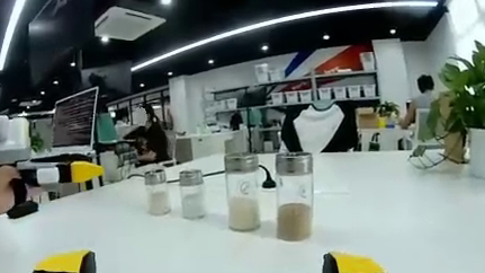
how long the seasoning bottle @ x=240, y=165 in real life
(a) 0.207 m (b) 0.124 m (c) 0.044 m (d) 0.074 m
b
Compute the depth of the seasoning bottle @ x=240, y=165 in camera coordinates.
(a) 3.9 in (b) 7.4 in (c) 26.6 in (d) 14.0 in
d
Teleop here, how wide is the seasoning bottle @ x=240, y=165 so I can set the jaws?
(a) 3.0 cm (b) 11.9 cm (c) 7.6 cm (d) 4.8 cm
d
